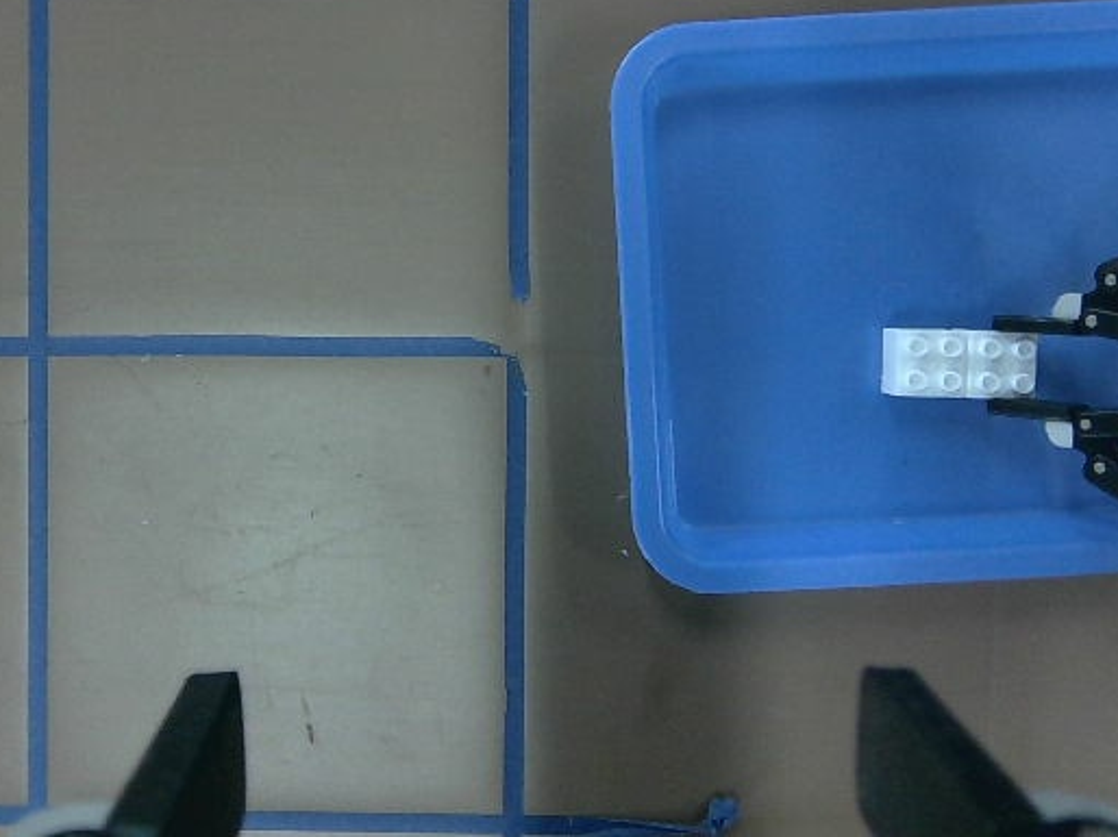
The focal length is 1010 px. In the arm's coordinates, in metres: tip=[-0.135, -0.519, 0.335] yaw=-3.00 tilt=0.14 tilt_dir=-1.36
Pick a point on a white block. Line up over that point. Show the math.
White block: pixel (929, 364)
Where the gripper would land: (516, 453)
Offset right in the image ~ 0.197 m
Offset up in the image ~ 0.042 m
Image right, in the arm's axes = (cos(yaw), sin(yaw)) = (cos(-3.00), sin(-3.00)) = (-0.990, -0.141)
Image up, in the arm's axes = (-sin(yaw), cos(yaw)) = (0.141, -0.990)
Move = offset right * image right + offset up * image up = 0.197 * (-0.990, -0.141) + 0.042 * (0.141, -0.990) = (-0.189, -0.069) m
Goal = tip + move = (-0.135, -0.519) + (-0.189, -0.069) = (-0.324, -0.588) m
Length of the move = sqrt((-0.189)**2 + (-0.069)**2) = 0.201 m
Lined up before the move (within 0.02 m)? 0.201 >= 0.02, so no
